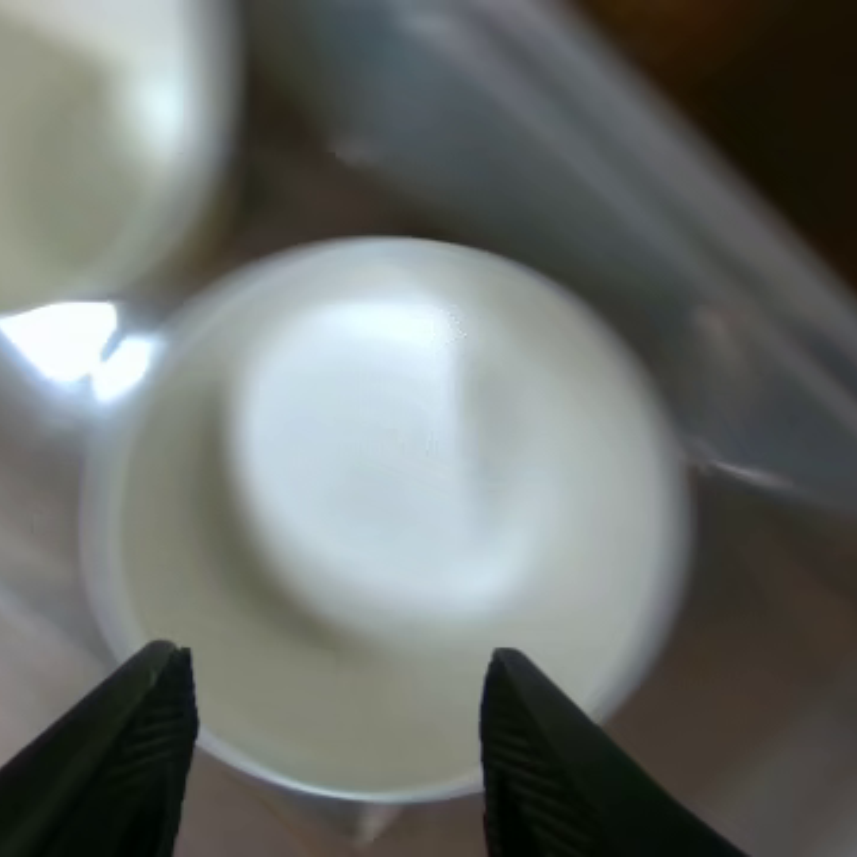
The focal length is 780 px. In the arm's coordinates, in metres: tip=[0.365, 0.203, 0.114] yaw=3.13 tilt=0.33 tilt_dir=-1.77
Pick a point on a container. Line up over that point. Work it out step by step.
Container: pixel (836, 405)
Spot straight below the gripper: (304, 522)
Offset right in the picture ≈ 0.154 m
Offset up in the picture ≈ 0.029 m
Picture right, in the arm's axes = (cos(yaw), sin(yaw)) = (cos(3.13), sin(3.13)) = (-1.000, 0.012)
Picture up, in the arm's axes = (-sin(yaw), cos(yaw)) = (-0.012, -1.000)
Move = offset right * picture right + offset up * picture up = 0.154 * (-1.000, 0.012) + 0.029 * (-0.012, -1.000) = (-0.154, -0.027) m
Target = tip + move = (0.365, 0.203) + (-0.154, -0.027) = (0.211, 0.176) m
Distance to move = sqrt((-0.154)^2 + (-0.027)^2) = 0.156 m
Lined up before moving (within 0.02 m)? 0.156 >= 0.02, so no
